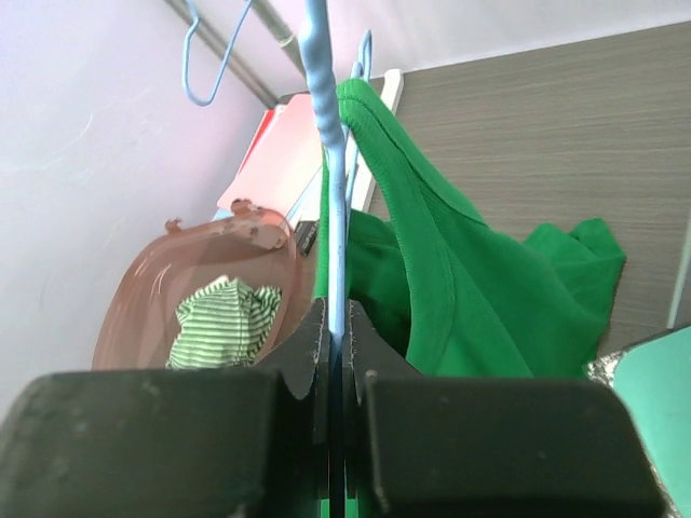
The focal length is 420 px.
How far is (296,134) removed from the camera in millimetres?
869

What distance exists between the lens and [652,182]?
0.48 m

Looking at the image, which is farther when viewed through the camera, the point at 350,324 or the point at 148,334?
the point at 148,334

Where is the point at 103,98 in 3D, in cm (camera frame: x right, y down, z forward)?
(-43.1, -28.2, 73.8)

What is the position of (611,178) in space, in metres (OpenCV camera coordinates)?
(0.318, -0.096, 0.503)

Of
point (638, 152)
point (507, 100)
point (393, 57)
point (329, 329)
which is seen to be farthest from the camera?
point (393, 57)

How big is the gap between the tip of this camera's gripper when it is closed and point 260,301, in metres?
0.51

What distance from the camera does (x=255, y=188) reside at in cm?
85.7

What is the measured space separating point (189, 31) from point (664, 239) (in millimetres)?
867

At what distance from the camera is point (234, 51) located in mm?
915

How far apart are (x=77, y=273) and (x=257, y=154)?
1.363 feet

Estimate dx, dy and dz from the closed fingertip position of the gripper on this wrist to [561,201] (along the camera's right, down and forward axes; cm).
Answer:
(27.1, -9.0, 37.5)

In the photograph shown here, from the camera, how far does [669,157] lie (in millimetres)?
479

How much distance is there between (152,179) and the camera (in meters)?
0.82

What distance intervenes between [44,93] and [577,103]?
0.81 m

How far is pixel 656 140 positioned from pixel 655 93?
0.07 metres

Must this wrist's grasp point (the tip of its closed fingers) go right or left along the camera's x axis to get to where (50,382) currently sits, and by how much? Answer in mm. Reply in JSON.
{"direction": "left", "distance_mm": 21}

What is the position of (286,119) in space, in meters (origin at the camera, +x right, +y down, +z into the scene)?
(-0.131, -0.303, 0.915)

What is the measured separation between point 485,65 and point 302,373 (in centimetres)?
74.5

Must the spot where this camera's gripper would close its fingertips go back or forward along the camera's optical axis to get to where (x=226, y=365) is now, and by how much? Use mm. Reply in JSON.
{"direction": "forward", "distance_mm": 422}

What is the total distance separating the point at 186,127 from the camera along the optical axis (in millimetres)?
869

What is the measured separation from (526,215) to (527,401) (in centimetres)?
55.7

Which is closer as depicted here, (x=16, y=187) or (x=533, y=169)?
(x=533, y=169)

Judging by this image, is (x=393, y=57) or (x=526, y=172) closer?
(x=526, y=172)

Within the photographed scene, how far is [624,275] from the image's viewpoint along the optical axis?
451mm

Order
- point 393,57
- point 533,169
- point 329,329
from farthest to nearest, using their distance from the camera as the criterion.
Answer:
point 393,57 > point 533,169 > point 329,329

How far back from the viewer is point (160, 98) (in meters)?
0.82
